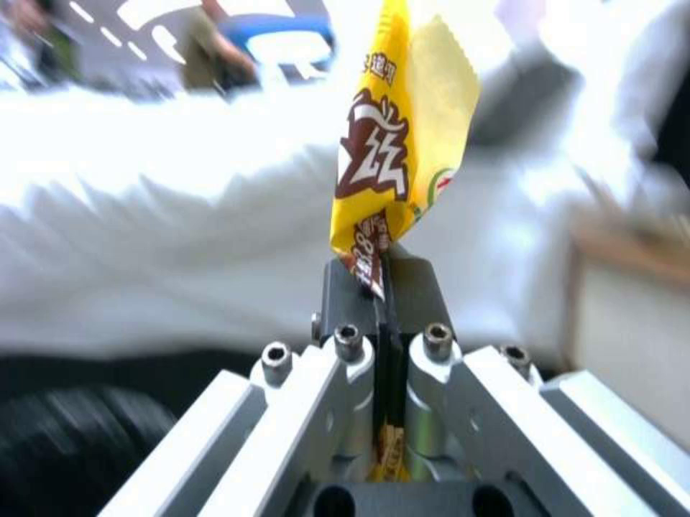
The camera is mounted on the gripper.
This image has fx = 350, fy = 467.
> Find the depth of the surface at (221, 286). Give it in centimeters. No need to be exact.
46cm
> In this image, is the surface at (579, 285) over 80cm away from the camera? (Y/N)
N
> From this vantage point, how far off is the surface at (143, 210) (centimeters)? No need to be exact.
38cm
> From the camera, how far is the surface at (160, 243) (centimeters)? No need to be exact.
41cm
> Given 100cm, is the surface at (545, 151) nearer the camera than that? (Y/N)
Y
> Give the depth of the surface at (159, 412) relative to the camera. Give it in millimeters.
471mm
